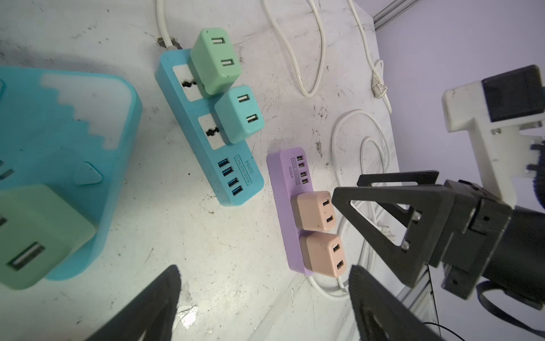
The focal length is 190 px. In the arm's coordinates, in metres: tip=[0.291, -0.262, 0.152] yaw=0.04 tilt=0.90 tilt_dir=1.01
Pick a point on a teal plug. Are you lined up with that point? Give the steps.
Teal plug: pixel (237, 108)
Spot straight below the gripper: (191, 246)
Offset right in the picture ≈ 0.009 m
Offset up in the picture ≈ 0.114 m
Picture right, in the arm's axes = (cos(yaw), sin(yaw)) = (cos(0.04), sin(0.04)) = (0.999, 0.040)
Picture up, in the arm's axes = (-sin(yaw), cos(yaw)) = (-0.040, 0.999)
Move = offset right × picture right + offset up × picture up = 0.009 × (0.999, 0.040) + 0.114 × (-0.040, 0.999) = (0.004, 0.114) m
New position = tip + move = (0.291, -0.262) + (0.004, 0.114) = (0.295, -0.148) m
Distance to move = √(0.004² + 0.114²) = 0.114 m
Lined up (within 0.02 m)? 0.114 ≥ 0.02, so no
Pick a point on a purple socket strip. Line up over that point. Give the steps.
Purple socket strip: pixel (286, 162)
Spot straight below the gripper: (191, 246)
Offset right in the picture ≈ 0.106 m
Offset up in the picture ≈ 0.093 m
Picture right, in the arm's axes = (cos(yaw), sin(yaw)) = (cos(0.04), sin(0.04)) = (0.999, 0.040)
Picture up, in the arm's axes = (-sin(yaw), cos(yaw)) = (-0.040, 0.999)
Move = offset right × picture right + offset up × picture up = 0.106 × (0.999, 0.040) + 0.093 × (-0.040, 0.999) = (0.102, 0.097) m
New position = tip + move = (0.291, -0.262) + (0.102, 0.097) = (0.393, -0.165) m
Distance to move = √(0.102² + 0.097²) = 0.141 m
Lined up before the move (within 0.02 m)? 0.141 ≥ 0.02, so no
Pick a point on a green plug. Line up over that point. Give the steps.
Green plug: pixel (44, 230)
Spot straight below the gripper: (191, 246)
Offset right in the picture ≈ -0.089 m
Offset up in the picture ≈ 0.023 m
Picture right, in the arm's axes = (cos(yaw), sin(yaw)) = (cos(0.04), sin(0.04)) = (0.999, 0.040)
Picture up, in the arm's axes = (-sin(yaw), cos(yaw)) = (-0.040, 0.999)
Move = offset right × picture right + offset up × picture up = -0.089 × (0.999, 0.040) + 0.023 × (-0.040, 0.999) = (-0.090, 0.019) m
New position = tip + move = (0.291, -0.262) + (-0.090, 0.019) = (0.201, -0.243) m
Distance to move = √((-0.090)² + 0.019²) = 0.092 m
Lined up before the move (within 0.02 m)? 0.092 ≥ 0.02, so no
